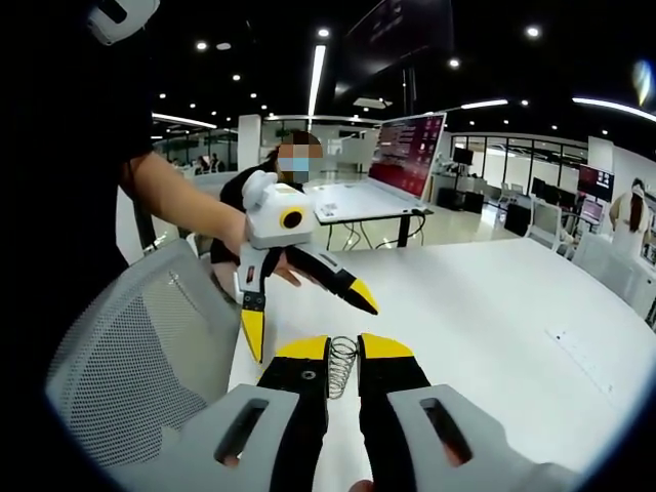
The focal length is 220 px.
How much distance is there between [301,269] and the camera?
278 millimetres

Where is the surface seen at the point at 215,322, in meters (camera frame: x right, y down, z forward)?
(-0.187, 0.124, 0.280)

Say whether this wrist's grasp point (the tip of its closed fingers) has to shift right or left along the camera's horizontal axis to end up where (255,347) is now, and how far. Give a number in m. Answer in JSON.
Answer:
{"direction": "left", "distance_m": 0.075}

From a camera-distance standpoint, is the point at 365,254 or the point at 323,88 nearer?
the point at 365,254

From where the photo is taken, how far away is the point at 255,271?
0.708 feet

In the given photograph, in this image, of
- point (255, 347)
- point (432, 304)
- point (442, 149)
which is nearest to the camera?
point (255, 347)

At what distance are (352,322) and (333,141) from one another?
5.559 meters

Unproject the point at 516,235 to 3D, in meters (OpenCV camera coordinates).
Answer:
(3.625, -0.130, 3.328)

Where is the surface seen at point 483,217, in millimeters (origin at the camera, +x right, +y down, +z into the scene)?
(3457, -567, 4322)

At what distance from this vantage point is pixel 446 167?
4789 millimetres

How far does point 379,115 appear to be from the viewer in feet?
16.513

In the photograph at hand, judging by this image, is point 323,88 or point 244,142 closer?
point 323,88

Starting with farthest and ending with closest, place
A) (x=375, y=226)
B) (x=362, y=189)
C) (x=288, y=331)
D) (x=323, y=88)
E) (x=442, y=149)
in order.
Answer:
(x=442, y=149)
(x=323, y=88)
(x=375, y=226)
(x=362, y=189)
(x=288, y=331)

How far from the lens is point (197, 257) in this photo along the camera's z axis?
0.955 ft

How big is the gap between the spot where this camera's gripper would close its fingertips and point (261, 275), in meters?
0.131

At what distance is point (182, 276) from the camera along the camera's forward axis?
0.811 ft

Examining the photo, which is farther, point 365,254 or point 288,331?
point 365,254

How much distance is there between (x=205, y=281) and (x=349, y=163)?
5.523 meters

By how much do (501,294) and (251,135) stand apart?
6.112 meters

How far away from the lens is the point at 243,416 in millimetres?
44

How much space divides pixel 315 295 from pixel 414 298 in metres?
0.201

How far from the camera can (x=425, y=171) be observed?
46.6cm

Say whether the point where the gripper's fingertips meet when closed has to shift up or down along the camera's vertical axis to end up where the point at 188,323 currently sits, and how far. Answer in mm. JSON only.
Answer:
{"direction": "down", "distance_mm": 47}

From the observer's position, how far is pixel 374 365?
0.254 feet

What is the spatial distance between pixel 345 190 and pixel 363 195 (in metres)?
0.077

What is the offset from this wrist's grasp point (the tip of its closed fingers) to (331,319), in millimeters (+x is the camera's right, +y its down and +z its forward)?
(-14, 72, 233)

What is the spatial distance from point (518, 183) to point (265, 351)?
626.0cm
